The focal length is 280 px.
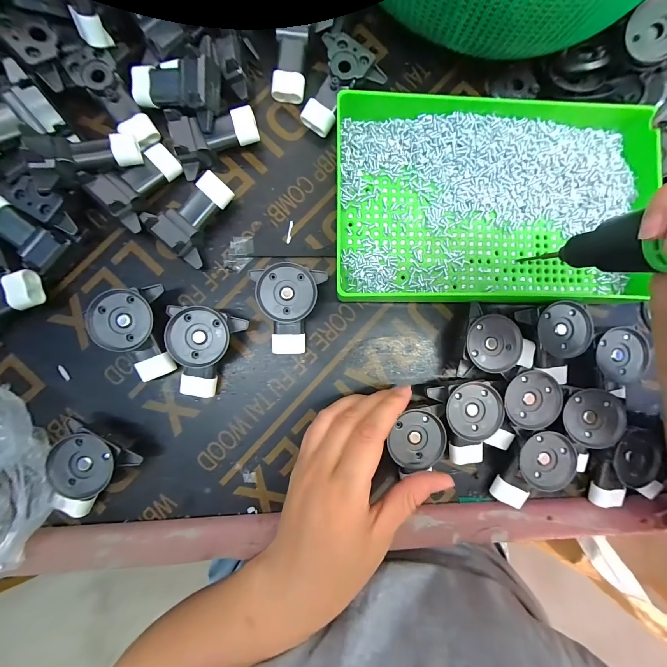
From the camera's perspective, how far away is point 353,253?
0.221 metres

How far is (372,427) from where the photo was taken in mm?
173

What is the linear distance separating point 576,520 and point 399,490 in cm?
16.4

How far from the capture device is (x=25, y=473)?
0.183 meters

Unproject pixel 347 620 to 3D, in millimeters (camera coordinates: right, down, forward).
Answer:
(9, 189, 186)

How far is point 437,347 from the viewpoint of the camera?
0.776 feet

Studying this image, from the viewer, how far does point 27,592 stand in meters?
0.750

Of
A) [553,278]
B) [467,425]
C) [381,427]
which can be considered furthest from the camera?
[553,278]

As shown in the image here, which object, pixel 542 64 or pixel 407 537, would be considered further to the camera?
pixel 542 64

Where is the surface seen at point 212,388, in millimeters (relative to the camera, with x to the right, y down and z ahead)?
(-91, 41, 212)

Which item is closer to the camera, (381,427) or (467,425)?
(381,427)

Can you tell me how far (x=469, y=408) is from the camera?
0.210 metres

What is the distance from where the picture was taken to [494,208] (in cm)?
22.6

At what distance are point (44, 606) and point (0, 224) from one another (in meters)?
1.166

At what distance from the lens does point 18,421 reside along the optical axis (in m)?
0.188

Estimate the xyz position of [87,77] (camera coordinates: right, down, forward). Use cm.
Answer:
(-18.1, -18.8, 20.7)

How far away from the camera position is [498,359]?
0.692ft

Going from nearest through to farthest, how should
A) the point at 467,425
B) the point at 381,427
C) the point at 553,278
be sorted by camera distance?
the point at 381,427 < the point at 467,425 < the point at 553,278

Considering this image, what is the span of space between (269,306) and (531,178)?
0.227 m

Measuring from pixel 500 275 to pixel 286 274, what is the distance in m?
0.172

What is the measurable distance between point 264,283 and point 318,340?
63mm

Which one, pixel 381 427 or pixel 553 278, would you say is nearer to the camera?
pixel 381 427

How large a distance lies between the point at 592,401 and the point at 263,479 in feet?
0.848
